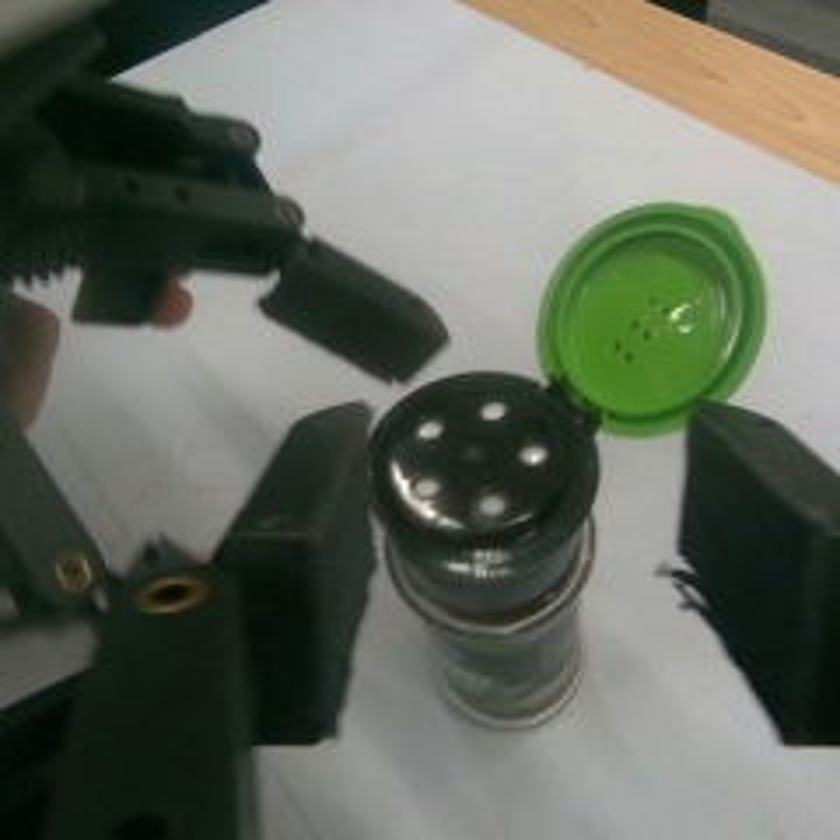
> Tell me the distance from the camera to the round green flip lid located at [656, 299]. Give it in millimeters. Don't use digits.
one hundred thirty-four millimetres
> I need the width of the round green flip lid located at [656, 299]. Give it in millimeters. Don't use digits.
thirty-nine millimetres
